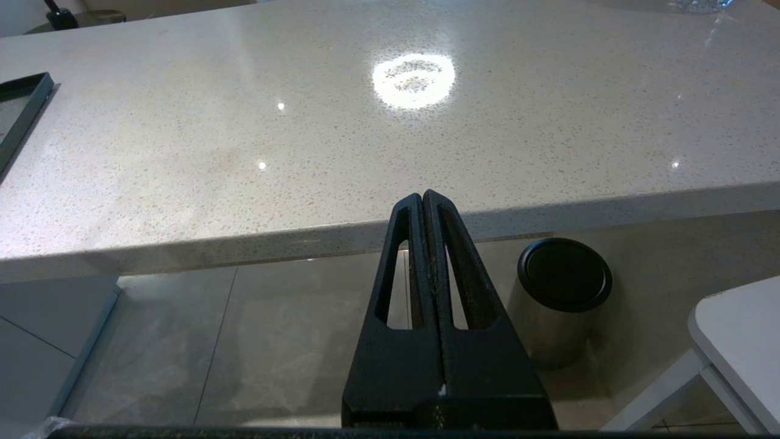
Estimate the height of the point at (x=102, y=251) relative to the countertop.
around 0.000 m
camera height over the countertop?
around 0.254 m
